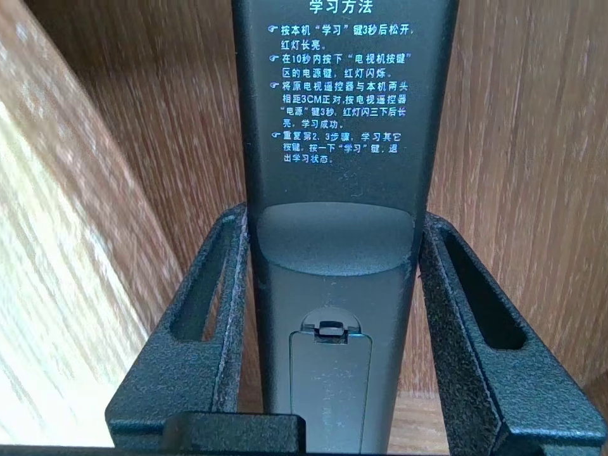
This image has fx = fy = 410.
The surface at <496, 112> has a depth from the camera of 14.3 centimeters.
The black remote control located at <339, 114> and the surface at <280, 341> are 6.3 centimeters apart.
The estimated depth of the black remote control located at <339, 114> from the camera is 9.0 centimeters.
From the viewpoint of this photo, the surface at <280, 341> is 11.4 centimeters away.
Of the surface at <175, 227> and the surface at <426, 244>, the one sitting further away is the surface at <175, 227>.
